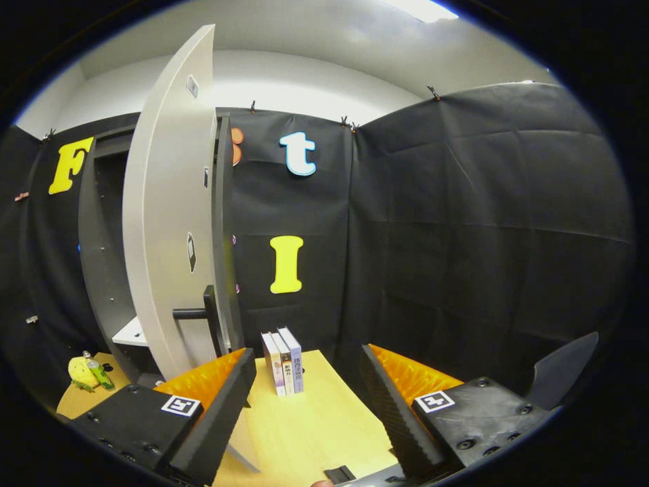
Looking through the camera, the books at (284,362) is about 0.613 meters away.
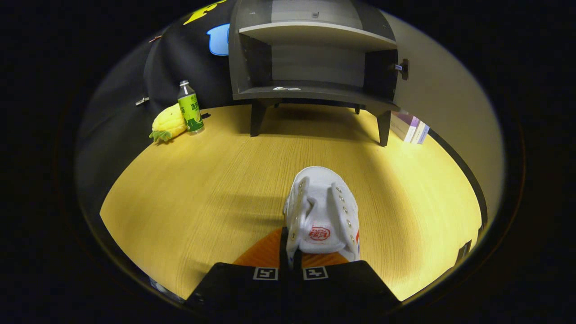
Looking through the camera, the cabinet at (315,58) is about 0.377 meters away.
